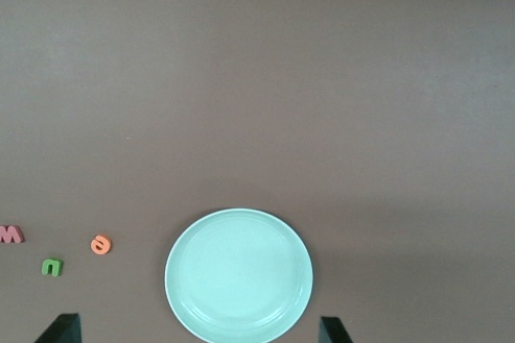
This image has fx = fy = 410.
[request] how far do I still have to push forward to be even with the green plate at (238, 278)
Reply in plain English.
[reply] 15.2in in the pointing direction.
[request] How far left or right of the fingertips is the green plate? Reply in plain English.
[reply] 1.0in right, roughly.
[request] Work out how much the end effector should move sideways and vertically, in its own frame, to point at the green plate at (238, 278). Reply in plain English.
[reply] It's 1.0in right and 4.9in down in the gripper's frame.
